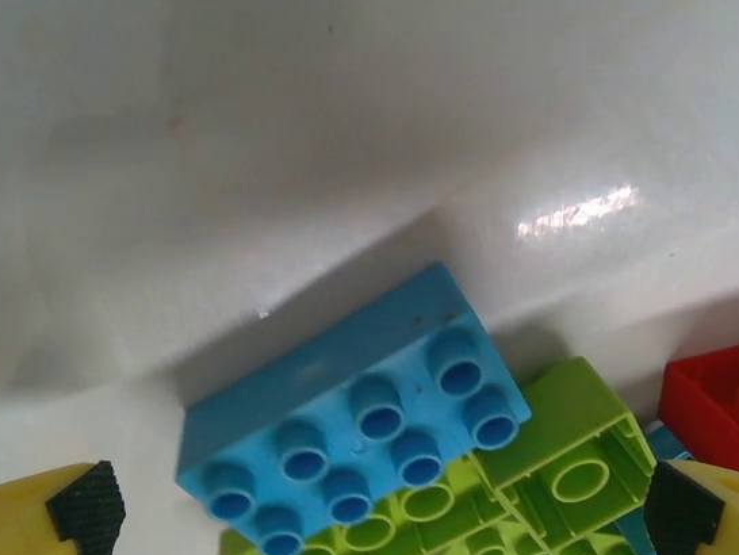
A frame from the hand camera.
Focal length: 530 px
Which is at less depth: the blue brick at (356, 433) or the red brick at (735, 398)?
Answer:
blue brick
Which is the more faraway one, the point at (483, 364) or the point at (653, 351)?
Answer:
point at (653, 351)
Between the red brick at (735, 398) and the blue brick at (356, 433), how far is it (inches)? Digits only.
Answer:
3.6
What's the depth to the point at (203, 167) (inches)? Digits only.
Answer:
3.5
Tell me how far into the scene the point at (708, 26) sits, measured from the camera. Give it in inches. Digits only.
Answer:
3.6
